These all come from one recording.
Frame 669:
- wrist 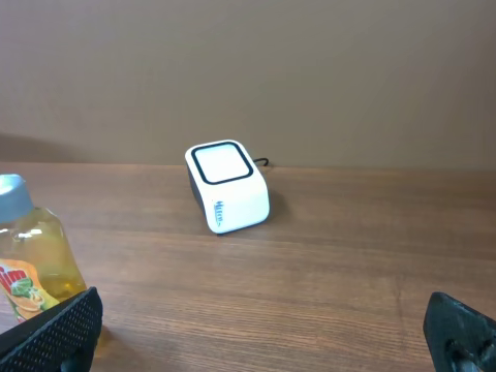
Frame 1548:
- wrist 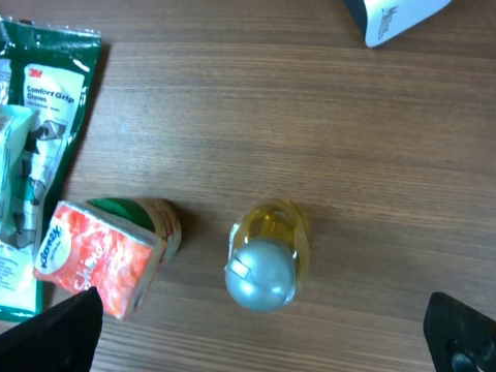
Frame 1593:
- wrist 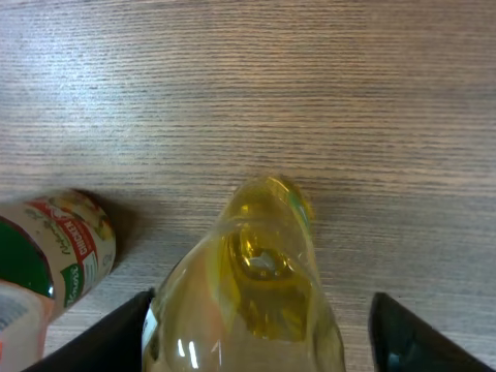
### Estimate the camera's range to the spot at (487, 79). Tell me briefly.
It's about 0.167 m away.

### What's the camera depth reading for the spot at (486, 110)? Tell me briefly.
The camera is 0.170 m from the spot at (486, 110).

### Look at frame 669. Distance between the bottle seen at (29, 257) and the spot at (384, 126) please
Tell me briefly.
Close to 0.523 m.

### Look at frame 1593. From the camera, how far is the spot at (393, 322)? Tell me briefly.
The spot at (393, 322) sits about 0.076 m away.

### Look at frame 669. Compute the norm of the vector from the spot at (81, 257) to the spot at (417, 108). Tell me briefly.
Just about 0.545 m.

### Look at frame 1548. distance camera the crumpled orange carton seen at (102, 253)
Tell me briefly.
I'd estimate 0.215 m.

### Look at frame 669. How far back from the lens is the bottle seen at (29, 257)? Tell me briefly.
0.255 m, roughly.

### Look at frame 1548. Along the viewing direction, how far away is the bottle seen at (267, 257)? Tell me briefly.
That's 0.146 m.

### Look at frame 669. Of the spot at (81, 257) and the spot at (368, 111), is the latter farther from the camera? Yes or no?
Yes

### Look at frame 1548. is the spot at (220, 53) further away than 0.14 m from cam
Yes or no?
Yes

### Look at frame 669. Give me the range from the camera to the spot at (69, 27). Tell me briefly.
Roughly 0.594 m.

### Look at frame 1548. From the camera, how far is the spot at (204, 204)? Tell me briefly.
Its depth is about 0.319 m.

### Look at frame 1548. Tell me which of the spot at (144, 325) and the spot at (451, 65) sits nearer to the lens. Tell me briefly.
the spot at (451, 65)

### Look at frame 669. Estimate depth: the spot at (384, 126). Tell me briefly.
0.560 m.

